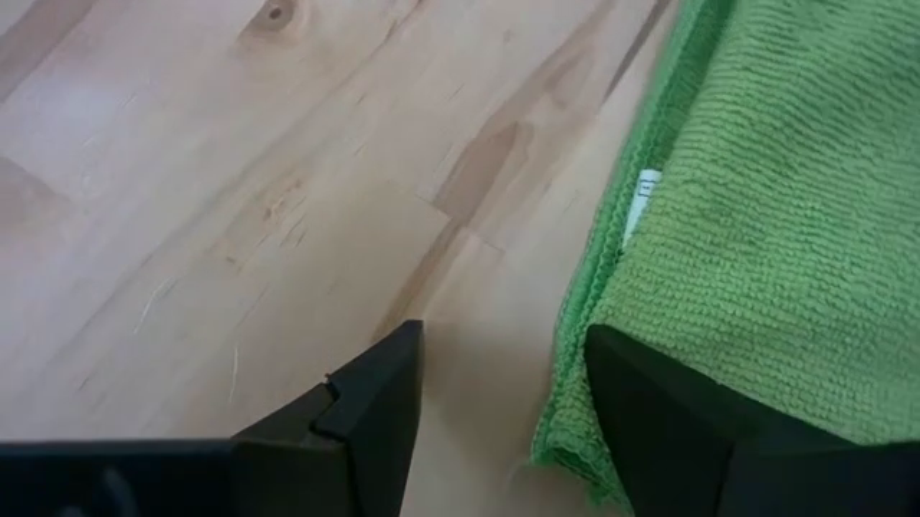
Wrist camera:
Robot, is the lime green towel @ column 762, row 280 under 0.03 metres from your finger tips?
No
